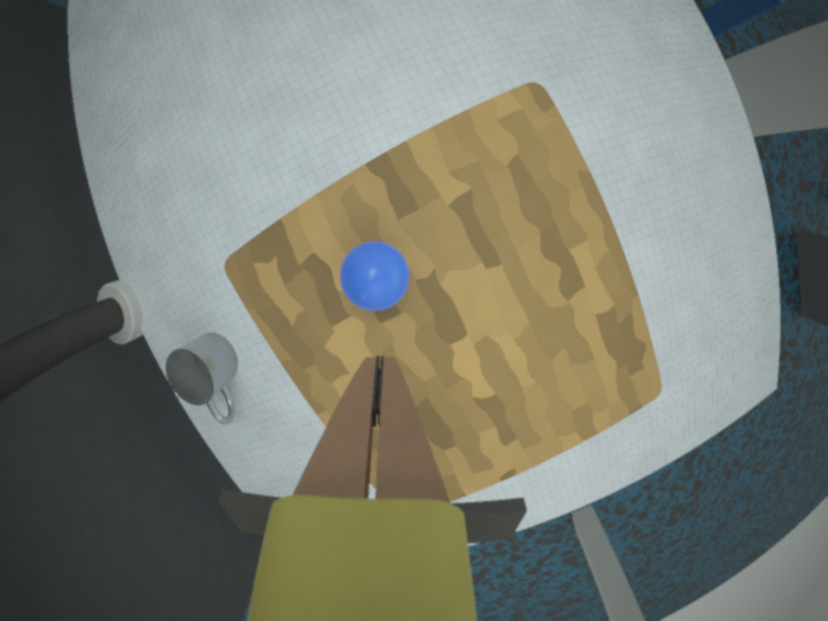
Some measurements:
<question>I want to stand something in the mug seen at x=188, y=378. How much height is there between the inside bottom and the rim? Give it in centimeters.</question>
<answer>about 5.7 cm</answer>
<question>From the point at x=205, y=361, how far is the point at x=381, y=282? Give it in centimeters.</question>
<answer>about 21.8 cm</answer>
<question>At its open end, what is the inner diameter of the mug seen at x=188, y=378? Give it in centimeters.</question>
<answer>about 6.9 cm</answer>
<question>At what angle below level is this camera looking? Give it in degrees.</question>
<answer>about 75°</answer>
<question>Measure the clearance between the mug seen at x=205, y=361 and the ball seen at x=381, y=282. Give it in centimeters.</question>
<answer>about 17.5 cm</answer>
